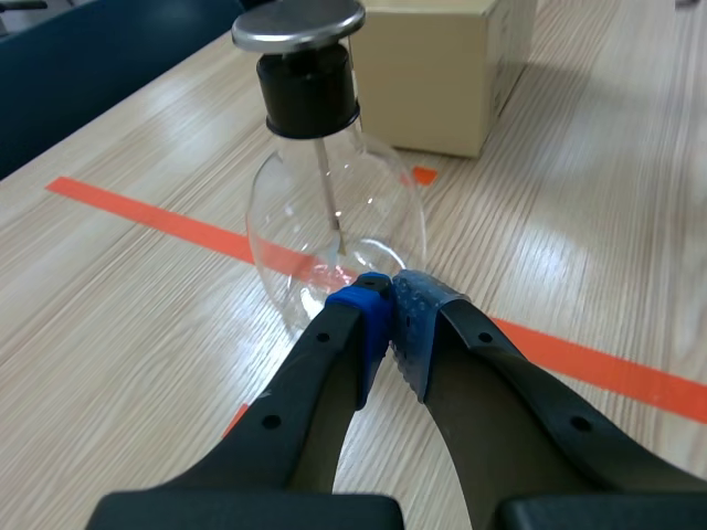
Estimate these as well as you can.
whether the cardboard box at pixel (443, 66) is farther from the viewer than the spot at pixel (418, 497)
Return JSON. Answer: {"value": true}
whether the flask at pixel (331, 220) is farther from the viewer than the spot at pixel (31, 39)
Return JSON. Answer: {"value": false}
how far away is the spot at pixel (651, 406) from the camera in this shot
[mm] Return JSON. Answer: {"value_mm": 197}
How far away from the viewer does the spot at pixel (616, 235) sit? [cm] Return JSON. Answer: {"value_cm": 26.7}
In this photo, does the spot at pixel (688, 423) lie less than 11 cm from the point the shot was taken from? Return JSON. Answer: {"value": false}
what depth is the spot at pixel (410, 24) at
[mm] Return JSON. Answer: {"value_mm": 276}
